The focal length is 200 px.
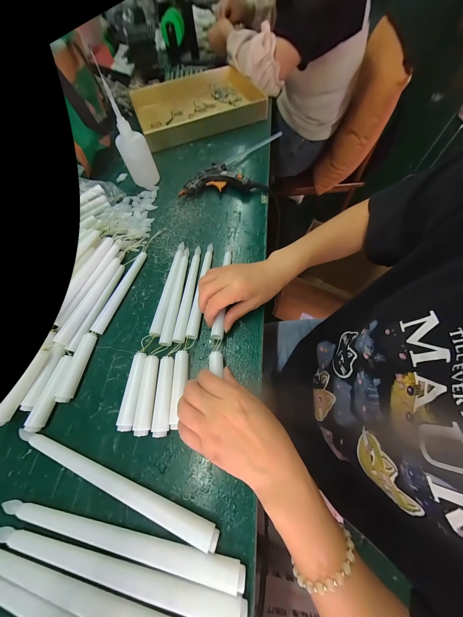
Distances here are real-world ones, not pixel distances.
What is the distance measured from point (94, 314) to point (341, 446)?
41.4cm

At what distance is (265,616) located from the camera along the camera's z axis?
489 millimetres

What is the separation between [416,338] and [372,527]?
0.249 metres

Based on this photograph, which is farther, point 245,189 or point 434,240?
point 245,189

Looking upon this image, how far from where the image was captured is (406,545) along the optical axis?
0.202 m

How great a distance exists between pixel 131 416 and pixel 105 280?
0.204m

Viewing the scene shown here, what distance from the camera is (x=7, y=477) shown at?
22.8cm

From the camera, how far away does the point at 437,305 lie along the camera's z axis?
185mm

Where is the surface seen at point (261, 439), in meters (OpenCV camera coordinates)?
(0.027, 0.120, 0.186)

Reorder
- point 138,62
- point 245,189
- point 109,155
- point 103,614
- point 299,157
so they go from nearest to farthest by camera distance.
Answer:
point 103,614, point 245,189, point 109,155, point 138,62, point 299,157

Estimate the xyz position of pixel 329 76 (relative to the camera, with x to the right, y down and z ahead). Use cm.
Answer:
(30.4, -72.1, 63.7)

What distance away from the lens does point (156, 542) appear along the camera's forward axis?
0.195m

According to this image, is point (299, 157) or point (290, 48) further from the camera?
point (299, 157)

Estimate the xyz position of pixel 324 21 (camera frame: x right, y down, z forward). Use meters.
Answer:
(0.255, -0.792, 0.564)

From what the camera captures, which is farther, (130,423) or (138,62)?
(138,62)

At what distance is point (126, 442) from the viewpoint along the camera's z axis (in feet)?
0.785

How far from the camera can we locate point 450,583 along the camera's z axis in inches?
6.29

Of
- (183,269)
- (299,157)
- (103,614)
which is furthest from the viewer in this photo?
(299,157)

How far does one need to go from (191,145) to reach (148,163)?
0.505 feet

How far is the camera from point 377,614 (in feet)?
0.532

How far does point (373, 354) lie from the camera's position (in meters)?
0.254

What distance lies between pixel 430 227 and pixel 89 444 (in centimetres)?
43.4

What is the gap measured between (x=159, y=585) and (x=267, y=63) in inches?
36.59
